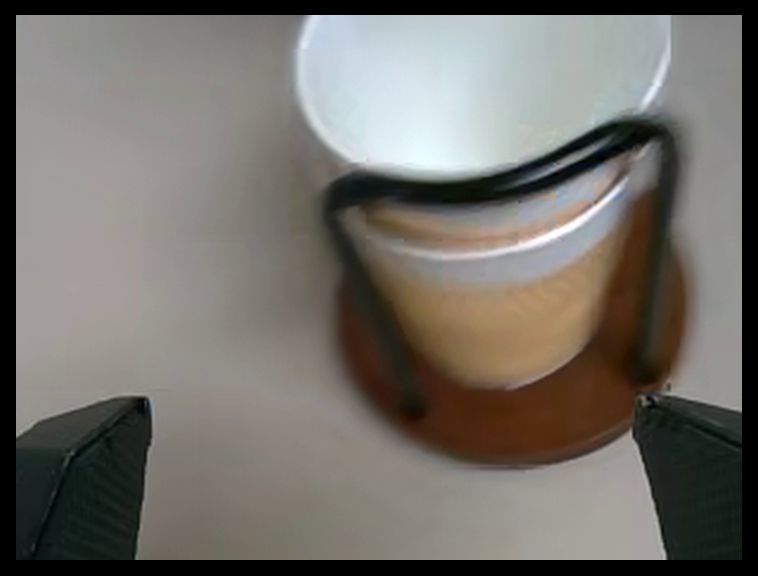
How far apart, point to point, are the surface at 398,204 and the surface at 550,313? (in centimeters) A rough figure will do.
7 cm
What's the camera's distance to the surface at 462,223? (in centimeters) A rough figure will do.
18 cm
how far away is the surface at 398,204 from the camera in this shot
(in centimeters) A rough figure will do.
18 cm
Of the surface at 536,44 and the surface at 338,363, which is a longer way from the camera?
the surface at 338,363
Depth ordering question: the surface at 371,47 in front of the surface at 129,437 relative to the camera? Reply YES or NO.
NO
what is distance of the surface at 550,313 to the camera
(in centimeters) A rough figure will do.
23 cm
